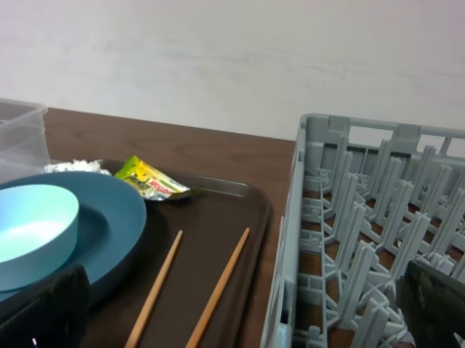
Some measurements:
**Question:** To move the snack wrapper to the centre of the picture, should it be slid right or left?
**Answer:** right

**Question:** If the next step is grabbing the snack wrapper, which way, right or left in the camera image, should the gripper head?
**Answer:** left

